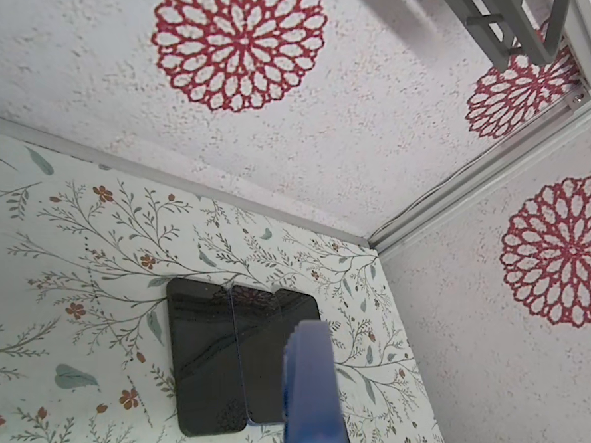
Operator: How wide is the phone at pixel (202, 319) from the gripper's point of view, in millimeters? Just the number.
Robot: 66
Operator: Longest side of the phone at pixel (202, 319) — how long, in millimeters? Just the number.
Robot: 141
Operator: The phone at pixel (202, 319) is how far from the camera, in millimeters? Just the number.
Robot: 436
